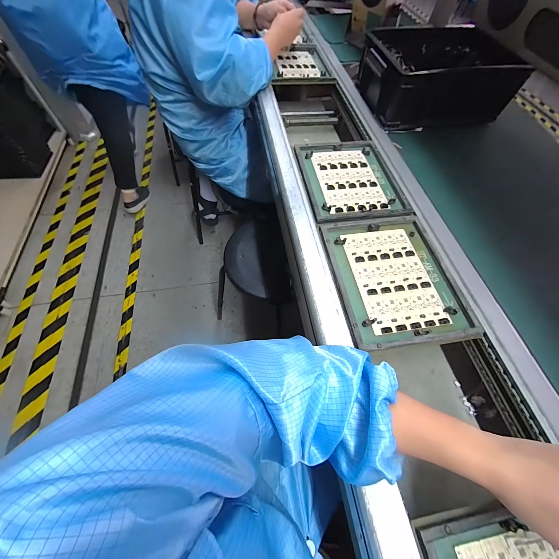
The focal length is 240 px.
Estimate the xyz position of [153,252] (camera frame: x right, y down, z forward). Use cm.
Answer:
(-66.9, -14.2, 130.3)

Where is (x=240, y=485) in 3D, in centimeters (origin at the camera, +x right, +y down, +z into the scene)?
(-3.2, 17.2, 20.5)

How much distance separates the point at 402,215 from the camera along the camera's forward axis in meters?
0.48

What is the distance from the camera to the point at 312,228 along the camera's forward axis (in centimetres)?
46.0

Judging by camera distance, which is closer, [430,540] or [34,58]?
[430,540]

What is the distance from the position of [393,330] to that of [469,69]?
2.140 ft

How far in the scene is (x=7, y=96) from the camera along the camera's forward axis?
1.28m

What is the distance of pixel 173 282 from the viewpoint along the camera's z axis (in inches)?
47.80

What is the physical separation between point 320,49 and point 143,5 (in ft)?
1.76

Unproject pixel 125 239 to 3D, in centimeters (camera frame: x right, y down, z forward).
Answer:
(-84.1, -22.0, 133.9)

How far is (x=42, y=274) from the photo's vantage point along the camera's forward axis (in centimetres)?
119.0

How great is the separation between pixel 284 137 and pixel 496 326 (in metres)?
0.56

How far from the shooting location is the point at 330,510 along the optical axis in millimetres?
399

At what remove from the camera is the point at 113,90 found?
1067 millimetres

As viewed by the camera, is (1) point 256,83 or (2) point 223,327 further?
(2) point 223,327

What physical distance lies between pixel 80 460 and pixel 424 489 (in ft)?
1.45

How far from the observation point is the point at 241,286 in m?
0.71

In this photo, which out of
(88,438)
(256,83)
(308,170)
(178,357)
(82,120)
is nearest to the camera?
(88,438)

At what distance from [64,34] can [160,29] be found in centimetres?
62.1

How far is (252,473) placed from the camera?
22.1 cm

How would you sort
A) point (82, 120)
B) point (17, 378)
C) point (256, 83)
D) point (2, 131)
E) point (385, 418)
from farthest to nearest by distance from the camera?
point (82, 120)
point (2, 131)
point (17, 378)
point (256, 83)
point (385, 418)

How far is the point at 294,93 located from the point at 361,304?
138.9 centimetres

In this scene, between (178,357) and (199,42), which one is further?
(199,42)
